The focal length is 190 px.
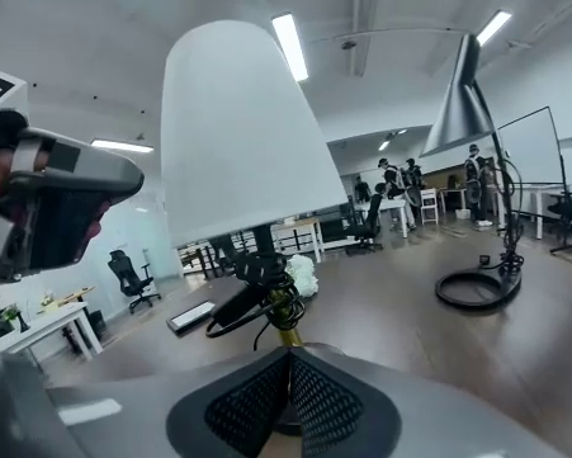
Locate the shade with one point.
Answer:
[246,138]

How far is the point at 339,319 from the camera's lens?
0.32 meters

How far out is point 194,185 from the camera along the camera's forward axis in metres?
0.12

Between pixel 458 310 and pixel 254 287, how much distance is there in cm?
33.3

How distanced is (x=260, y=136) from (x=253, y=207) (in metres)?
0.04

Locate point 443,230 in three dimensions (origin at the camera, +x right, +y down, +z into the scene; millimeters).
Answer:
(3028, -58, 3074)

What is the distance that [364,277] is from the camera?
0.47 metres

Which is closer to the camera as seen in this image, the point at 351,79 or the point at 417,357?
the point at 417,357

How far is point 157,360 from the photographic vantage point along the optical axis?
289mm

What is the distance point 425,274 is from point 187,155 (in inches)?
19.93

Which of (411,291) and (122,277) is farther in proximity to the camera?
(122,277)

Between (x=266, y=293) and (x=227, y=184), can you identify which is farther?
(x=266, y=293)

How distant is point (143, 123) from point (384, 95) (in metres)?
4.36

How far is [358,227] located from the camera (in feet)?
9.54

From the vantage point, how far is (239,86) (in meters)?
0.12

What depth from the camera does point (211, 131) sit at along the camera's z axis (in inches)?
4.68

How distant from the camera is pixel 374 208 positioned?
8.717 feet

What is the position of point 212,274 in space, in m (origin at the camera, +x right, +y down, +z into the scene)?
(-1.548, 0.928, 3.806)
